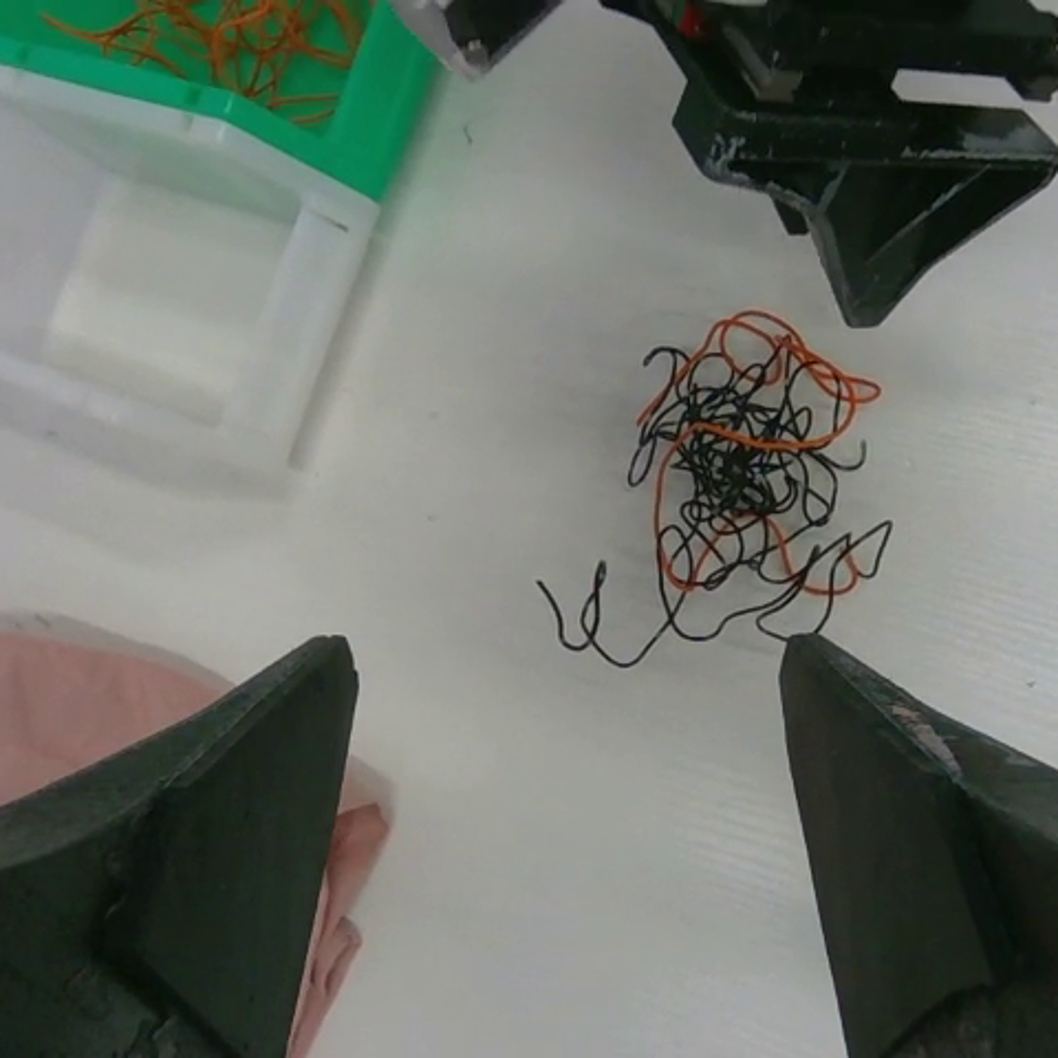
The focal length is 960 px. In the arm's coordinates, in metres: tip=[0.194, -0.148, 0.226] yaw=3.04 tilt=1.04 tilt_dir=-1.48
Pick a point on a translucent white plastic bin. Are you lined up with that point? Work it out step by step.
Translucent white plastic bin: pixel (124, 258)
Spot straight below the gripper: (747, 653)
Error right in the image ≈ -0.288 m
Error up in the image ≈ 0.189 m
Image right, in the arm's axes = (cos(yaw), sin(yaw)) = (cos(3.04), sin(3.04)) = (-0.995, 0.101)
Image up, in the arm's axes = (-sin(yaw), cos(yaw)) = (-0.101, -0.995)
Move = error right × image right + error up × image up = -0.288 × (-0.995, 0.101) + 0.189 × (-0.101, -0.995) = (0.267, -0.217) m
Goal = tip + move = (0.194, -0.148) + (0.267, -0.217) = (0.461, -0.365) m
Distance to move = √(0.267² + (-0.217)²) = 0.344 m
Lined up (within 0.02 m)? 0.344 ≥ 0.02, so no
